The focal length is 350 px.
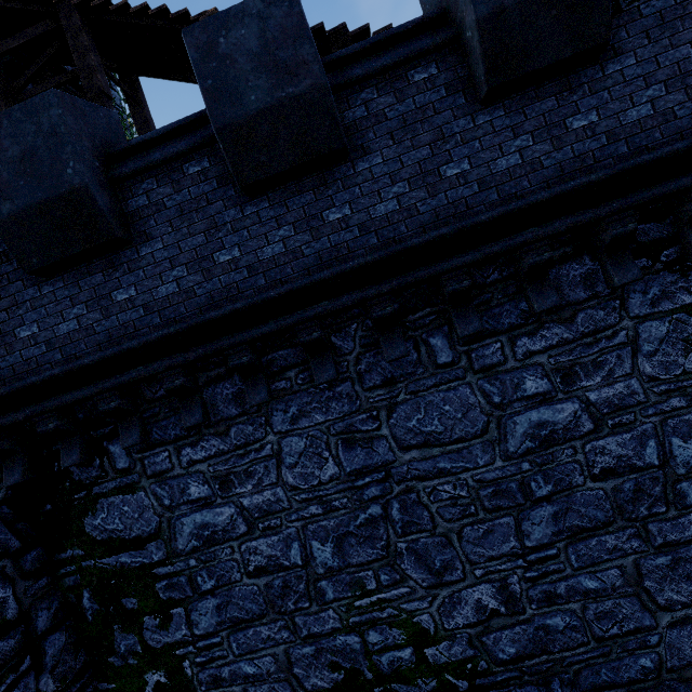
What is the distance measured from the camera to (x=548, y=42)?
367cm

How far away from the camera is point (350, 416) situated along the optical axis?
4.86 meters

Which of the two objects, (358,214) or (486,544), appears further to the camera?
(486,544)

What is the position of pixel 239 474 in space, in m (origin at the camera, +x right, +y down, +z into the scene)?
(-1.55, 1.87, 5.05)

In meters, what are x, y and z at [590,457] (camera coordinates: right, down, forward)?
(3.24, 1.48, 4.58)

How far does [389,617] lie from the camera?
491cm

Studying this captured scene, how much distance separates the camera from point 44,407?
15.8 feet

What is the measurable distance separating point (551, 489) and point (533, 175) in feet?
13.1

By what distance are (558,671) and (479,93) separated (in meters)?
7.52

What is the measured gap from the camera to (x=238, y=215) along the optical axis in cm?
441

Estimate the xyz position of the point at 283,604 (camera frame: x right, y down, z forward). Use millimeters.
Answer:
(-908, 3780, 5051)

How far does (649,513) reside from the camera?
4535mm

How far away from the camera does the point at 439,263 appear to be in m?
4.27

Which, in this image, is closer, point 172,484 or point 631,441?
point 631,441

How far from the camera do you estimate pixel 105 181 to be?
14.4ft

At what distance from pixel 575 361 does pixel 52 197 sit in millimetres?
6804

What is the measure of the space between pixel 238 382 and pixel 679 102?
632 centimetres

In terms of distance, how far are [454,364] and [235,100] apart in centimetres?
412

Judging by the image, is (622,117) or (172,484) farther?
(172,484)

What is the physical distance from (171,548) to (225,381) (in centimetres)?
268

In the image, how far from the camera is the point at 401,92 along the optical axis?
4164 mm
